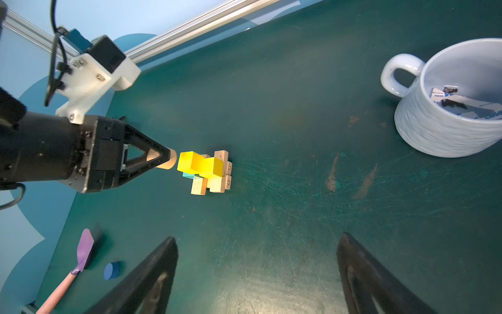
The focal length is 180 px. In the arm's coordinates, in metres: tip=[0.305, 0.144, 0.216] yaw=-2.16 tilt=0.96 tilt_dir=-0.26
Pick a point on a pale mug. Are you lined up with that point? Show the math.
Pale mug: at (439, 136)
Going straight down, the gripper lands at: (309, 232)
Gap right in the image ≈ 0.163 m
Gap up in the image ≈ 0.092 m
Image right, in the arm's axes = (cos(yaw), sin(yaw)) = (cos(-2.16), sin(-2.16)) = (-0.556, -0.831)
Image up, in the arm's axes = (-sin(yaw), cos(yaw)) = (0.831, -0.556)
Move = gap right × image right + gap up × image up = 0.163 × (-0.556, -0.831) + 0.092 × (0.831, -0.556) = (-0.014, -0.187) m
Target = tip + move = (0.305, 0.144) + (-0.014, -0.187) = (0.291, -0.043) m
Length of the move = √((-0.014)² + (-0.187)²) = 0.188 m
Lined up (within 0.02 m)? 0.188 ≥ 0.02, so no
